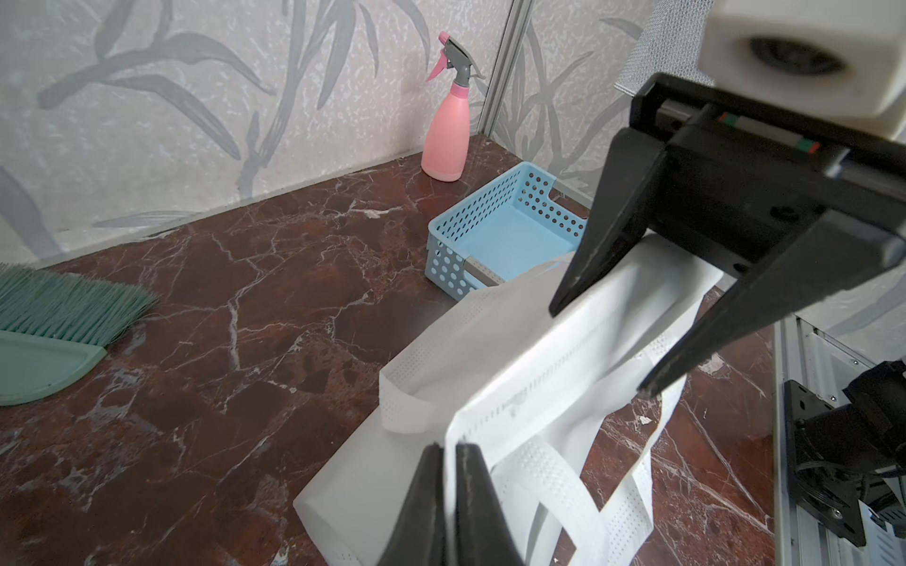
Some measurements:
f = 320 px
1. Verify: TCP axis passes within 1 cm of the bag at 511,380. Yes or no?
no
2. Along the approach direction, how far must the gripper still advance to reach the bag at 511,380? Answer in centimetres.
About 2.1 cm.
